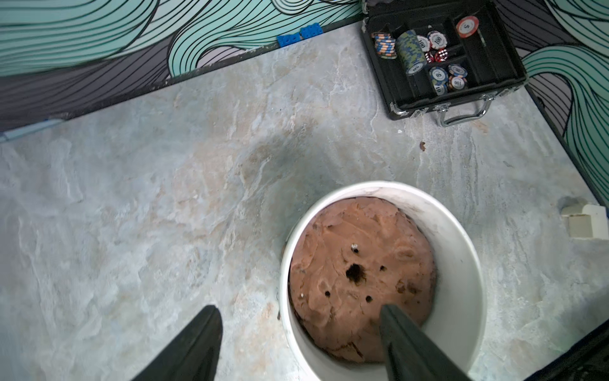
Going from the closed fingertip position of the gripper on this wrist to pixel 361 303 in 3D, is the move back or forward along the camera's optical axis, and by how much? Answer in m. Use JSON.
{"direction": "forward", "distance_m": 0.154}

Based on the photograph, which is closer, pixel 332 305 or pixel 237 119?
pixel 332 305

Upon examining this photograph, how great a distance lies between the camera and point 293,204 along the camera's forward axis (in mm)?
381

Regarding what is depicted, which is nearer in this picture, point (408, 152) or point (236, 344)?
point (236, 344)

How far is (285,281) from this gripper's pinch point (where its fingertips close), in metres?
0.12

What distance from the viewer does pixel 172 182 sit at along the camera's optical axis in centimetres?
37.6

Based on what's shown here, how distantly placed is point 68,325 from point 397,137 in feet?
2.05

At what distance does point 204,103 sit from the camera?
41.0 centimetres

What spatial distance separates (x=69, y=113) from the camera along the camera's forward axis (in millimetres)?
387

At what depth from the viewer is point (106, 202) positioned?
36.2cm

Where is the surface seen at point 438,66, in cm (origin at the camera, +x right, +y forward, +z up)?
(27.4, 42.7, 23.7)

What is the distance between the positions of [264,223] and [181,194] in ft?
0.50

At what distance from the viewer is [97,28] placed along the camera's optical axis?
0.31m

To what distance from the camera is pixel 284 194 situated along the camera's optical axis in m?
0.38

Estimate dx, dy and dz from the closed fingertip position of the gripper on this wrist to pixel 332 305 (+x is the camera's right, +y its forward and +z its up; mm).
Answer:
(36, 152, -73)

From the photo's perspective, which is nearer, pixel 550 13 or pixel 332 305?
pixel 332 305

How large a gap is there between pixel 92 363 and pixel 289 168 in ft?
1.34

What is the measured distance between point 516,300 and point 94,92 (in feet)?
2.70

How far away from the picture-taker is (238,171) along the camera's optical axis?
0.39 meters

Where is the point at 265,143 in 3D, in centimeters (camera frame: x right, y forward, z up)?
(-6.8, 40.0, 8.6)

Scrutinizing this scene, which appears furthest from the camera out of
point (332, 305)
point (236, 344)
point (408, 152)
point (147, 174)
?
point (408, 152)

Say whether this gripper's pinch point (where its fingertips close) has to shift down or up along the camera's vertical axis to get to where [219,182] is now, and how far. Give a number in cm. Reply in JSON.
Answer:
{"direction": "up", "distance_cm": 6.8}

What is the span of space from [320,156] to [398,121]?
17.3 centimetres

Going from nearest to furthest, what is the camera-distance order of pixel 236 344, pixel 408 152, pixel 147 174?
pixel 236 344 < pixel 147 174 < pixel 408 152

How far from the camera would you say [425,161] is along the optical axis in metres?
0.41

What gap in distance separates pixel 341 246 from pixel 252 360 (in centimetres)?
23.2

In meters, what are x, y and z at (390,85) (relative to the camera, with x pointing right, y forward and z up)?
(0.171, 0.407, 0.191)
